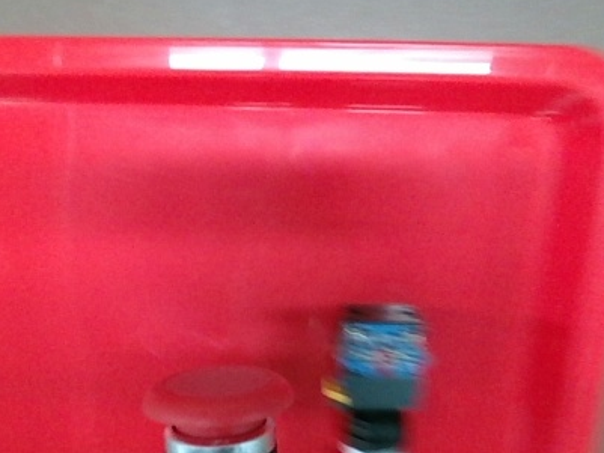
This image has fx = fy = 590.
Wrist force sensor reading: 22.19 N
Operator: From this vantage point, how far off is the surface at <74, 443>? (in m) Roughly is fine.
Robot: around 0.28 meters
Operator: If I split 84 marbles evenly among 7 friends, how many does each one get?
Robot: Each friend gets 12 marbles.
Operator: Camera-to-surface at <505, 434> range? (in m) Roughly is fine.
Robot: around 0.28 meters
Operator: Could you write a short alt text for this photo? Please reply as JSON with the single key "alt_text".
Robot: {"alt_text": "A red tray with a round red-topped part and a blurry dark object with a blue patch near the bottom edge"}
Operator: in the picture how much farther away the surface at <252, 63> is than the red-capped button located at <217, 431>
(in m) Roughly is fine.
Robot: around 0.09 meters
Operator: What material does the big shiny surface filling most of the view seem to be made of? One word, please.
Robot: Plastic
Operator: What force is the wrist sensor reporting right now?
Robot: 22.19 N
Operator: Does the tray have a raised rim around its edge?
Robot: Yes, it does.
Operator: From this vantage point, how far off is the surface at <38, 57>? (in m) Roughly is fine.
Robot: around 0.22 meters
